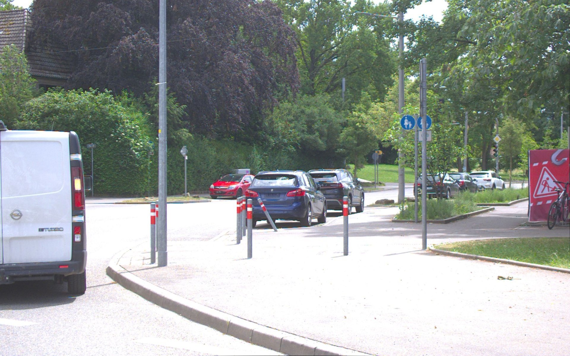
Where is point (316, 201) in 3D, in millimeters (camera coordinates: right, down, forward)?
(906, 741, 27707)

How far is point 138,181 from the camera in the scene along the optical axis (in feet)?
180

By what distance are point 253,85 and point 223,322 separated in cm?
5323

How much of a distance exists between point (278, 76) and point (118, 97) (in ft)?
56.3

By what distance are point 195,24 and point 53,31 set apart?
940 centimetres

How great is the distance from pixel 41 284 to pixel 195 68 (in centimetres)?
5053

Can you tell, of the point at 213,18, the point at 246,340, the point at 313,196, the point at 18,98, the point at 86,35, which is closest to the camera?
the point at 246,340

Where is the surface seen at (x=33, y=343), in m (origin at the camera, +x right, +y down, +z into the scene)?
(-2.19, 1.47, 8.91)

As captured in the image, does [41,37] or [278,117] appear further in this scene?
[278,117]

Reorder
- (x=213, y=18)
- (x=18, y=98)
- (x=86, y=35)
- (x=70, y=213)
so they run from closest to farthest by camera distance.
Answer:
(x=70, y=213) → (x=18, y=98) → (x=86, y=35) → (x=213, y=18)

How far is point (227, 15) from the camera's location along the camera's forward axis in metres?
62.7

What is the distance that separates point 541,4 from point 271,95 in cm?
5247

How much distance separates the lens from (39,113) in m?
53.6

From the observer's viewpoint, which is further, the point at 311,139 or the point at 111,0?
the point at 311,139

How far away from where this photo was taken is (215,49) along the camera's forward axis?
60877 mm

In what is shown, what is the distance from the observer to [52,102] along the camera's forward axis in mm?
54324

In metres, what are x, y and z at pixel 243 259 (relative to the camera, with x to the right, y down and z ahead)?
(-0.63, 1.34, 16.08)

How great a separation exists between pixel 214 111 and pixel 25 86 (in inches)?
437

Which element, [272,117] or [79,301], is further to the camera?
[272,117]

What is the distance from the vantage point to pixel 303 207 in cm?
2725

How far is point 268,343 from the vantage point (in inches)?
330

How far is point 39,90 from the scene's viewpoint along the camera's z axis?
181 ft

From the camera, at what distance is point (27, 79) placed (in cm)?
5694
